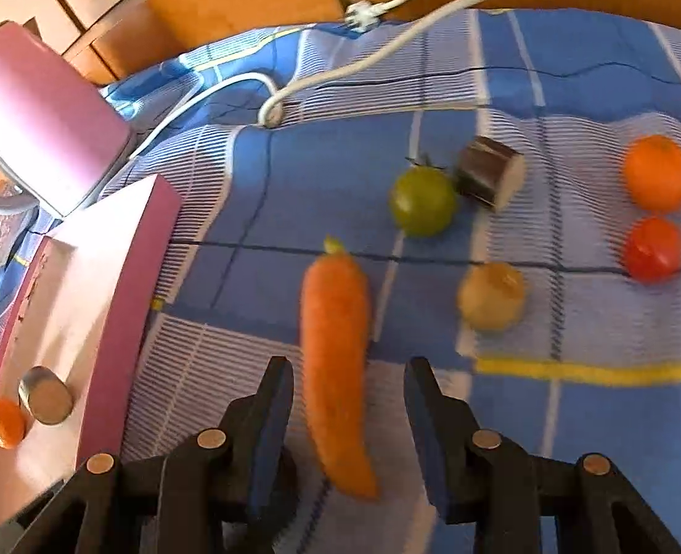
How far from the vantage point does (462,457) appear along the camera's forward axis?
0.241 ft

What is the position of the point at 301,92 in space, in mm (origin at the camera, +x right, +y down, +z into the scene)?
(-32, -148, 280)

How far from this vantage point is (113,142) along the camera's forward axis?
342 millimetres

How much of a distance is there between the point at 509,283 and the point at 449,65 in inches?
7.34

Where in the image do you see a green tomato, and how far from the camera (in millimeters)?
(422, 202), 162 millimeters

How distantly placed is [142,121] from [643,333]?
0.536m

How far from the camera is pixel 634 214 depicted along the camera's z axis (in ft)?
0.459

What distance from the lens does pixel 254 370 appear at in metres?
0.173

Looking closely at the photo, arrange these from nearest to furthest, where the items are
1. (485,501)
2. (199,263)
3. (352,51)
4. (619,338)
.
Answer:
(485,501), (619,338), (199,263), (352,51)

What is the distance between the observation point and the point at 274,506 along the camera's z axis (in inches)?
4.42

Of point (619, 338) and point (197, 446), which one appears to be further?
point (619, 338)

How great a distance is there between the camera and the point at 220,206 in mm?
247

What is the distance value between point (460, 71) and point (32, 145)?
40.1 cm

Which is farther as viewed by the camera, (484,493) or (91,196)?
(91,196)

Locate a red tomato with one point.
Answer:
[653,250]

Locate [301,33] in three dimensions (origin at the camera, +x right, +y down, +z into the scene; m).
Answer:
(-0.040, -0.240, 0.319)

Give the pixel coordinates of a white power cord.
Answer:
(389, 50)

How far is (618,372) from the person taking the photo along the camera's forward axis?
113 mm

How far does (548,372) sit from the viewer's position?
126 millimetres

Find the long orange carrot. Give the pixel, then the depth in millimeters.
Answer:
[334, 353], 141 millimeters

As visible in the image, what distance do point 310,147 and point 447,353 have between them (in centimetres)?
15.3
